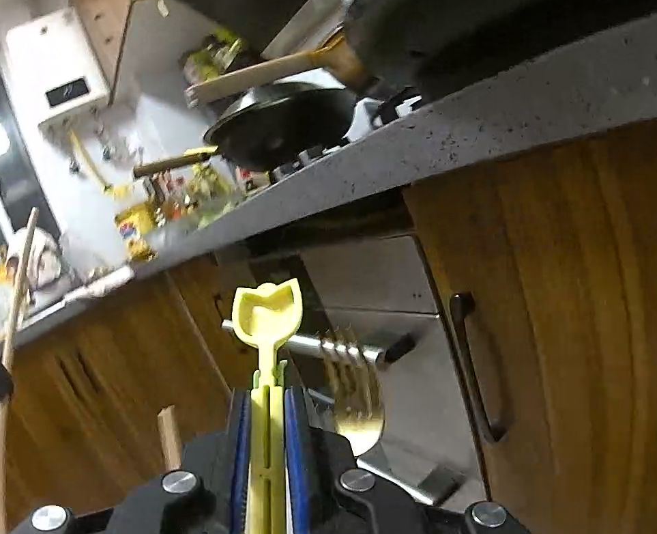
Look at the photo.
Estimate how far from the lens the gold fork near x=357, y=419 is. Roughly is fine. Say it as you would aloud.
Answer:
one hundred eighty-six millimetres
Work out which of the yellow plastic utensil near x=269, y=501 and the point at x=123, y=457 is closer to the camera.
Answer:
the yellow plastic utensil near x=269, y=501
Depth of the point at x=460, y=212 from the viewer? Roughly is fine. Say it as you would aloud.
Answer:
two hundred ninety-eight millimetres
Checking: how far is the point at x=183, y=53 from my camera right now? Roughly is fine. Say it as you would aloud.
Answer:
one thousand four hundred ninety-five millimetres
What's nearer the camera in this picture, the point at x=297, y=7 or the point at x=574, y=306?
Answer:
the point at x=574, y=306
When you look at this picture and think about how far things are from the camera, which would you say is nearer, the point at x=164, y=17 or the point at x=593, y=317?
Answer:
the point at x=593, y=317
How long would a straight line from the gold fork near x=357, y=419 to the yellow plastic utensil near x=269, y=501 be? Roughly is fine. Say it as you would aloud.
Answer:
ninety-eight millimetres
